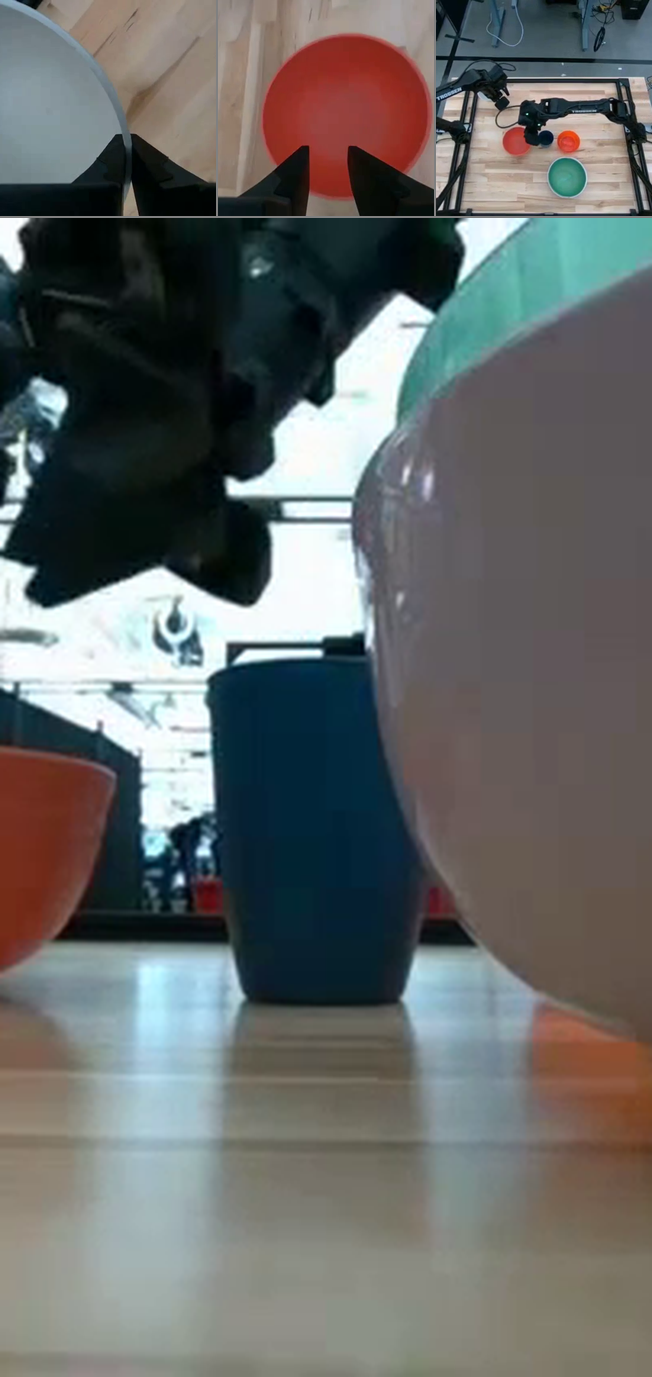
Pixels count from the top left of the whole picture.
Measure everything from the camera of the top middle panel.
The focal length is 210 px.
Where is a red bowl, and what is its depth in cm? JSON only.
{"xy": [346, 110], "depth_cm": 24.4}
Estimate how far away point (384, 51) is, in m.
0.189
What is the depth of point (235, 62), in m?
0.329
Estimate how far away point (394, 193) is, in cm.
6.1
